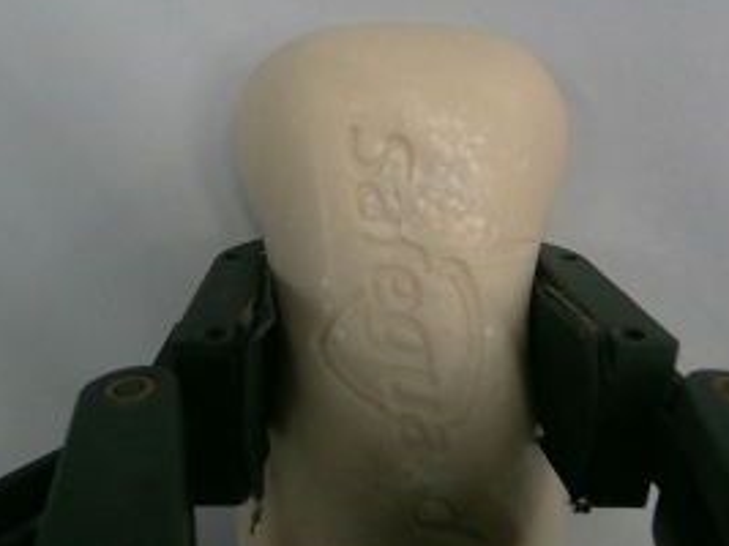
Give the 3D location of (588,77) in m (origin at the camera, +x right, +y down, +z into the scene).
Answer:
(0.044, -0.039, 0.118)

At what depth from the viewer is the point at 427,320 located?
7.8 centimetres

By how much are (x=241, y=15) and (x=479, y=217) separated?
0.066 meters

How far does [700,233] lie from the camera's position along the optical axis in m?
0.122

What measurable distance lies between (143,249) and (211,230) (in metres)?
0.014

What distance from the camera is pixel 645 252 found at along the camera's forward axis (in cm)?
12.1

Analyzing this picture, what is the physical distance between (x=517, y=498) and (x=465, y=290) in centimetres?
3.0

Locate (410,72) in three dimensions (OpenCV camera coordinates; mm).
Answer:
(6, -27, 78)

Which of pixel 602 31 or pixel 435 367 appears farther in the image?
pixel 602 31

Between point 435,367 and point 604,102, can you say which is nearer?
point 435,367

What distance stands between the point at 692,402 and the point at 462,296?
0.093 feet

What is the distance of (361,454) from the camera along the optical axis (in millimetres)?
79

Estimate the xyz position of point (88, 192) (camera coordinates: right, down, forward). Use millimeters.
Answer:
(-53, -16, 113)

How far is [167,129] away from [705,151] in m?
0.107

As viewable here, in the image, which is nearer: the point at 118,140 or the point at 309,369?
the point at 309,369

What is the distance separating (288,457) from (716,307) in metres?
0.094

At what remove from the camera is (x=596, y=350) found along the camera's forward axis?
0.072 metres

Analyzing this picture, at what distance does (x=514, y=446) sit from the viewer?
8.2 centimetres

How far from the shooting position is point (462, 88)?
3.09 inches

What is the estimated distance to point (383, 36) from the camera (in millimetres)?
82

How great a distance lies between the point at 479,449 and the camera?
80 mm
